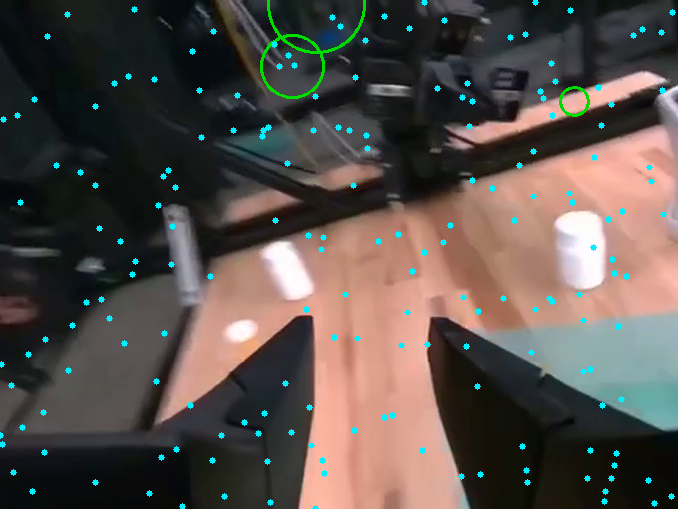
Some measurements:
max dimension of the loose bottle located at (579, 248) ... 0.08 meters
